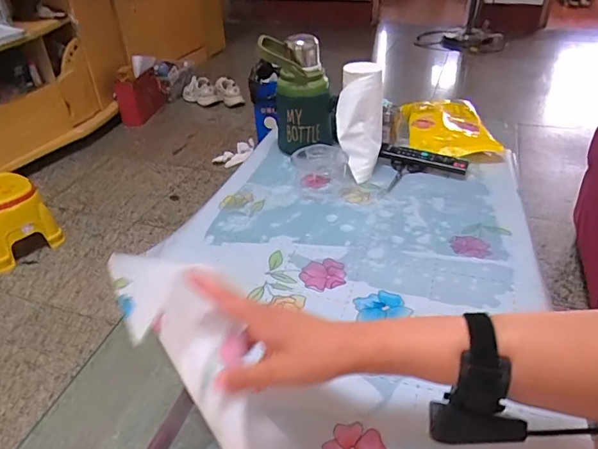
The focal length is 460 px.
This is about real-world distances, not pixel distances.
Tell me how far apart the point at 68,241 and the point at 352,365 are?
1.315 meters

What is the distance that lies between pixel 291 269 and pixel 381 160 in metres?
0.328

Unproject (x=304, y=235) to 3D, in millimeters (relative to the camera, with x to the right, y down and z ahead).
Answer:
(9, 16, 699)

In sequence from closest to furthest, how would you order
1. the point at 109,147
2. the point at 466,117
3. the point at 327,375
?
1. the point at 327,375
2. the point at 466,117
3. the point at 109,147

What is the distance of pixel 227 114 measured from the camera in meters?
2.253

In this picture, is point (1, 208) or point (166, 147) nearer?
point (1, 208)

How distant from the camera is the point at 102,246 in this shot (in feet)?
4.638

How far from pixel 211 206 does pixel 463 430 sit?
551mm

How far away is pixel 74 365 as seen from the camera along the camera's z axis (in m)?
1.051

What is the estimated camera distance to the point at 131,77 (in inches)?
80.79

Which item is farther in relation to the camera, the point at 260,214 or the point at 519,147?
the point at 519,147

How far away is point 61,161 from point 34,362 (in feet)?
3.515

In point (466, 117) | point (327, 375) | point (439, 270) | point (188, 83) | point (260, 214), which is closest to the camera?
point (327, 375)

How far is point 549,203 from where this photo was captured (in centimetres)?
153.5

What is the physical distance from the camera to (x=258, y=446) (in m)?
0.429

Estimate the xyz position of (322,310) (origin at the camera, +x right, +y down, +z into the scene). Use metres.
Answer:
(0.029, 0.106, 0.572)

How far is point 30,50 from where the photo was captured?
171.0 cm

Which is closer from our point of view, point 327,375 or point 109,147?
point 327,375

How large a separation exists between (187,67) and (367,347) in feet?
7.691

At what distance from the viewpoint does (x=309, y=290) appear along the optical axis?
600 mm

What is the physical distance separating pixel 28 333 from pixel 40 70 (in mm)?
1119

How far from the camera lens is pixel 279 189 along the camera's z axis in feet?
2.666

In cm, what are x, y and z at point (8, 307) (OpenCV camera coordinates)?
(-76.0, 21.7, 121.0)
